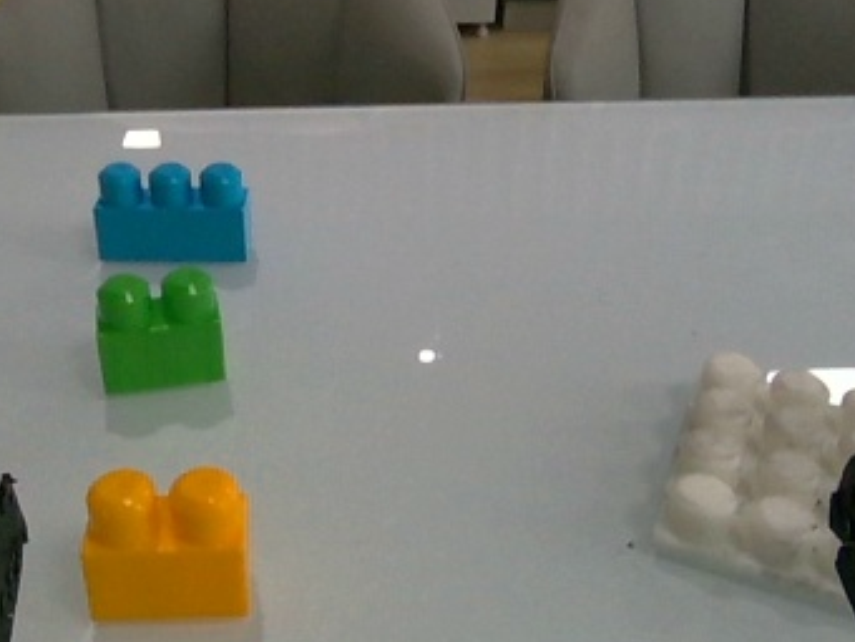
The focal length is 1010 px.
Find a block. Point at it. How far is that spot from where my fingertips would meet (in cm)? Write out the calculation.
Where the fingertips would meet: at (397, 468), depth ≈ 10.2 cm
Block: at (162, 555), depth ≈ 37.9 cm
Ahead = object depth - fingertip depth = 37.9 - 10.2 = 27.7 cm
Right of the fingertips ≈ -6.4 cm
Down from the fingertips ≈ 9.1 cm
Straight-line distance = sqrt(ahead^2 + right^2 + down^2) = sqrt(27.7^2 + (-6.4)^2 + 9.1^2) = 29.9 cm
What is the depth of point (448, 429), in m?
0.502
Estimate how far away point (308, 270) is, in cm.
63.8
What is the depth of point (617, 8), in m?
0.992
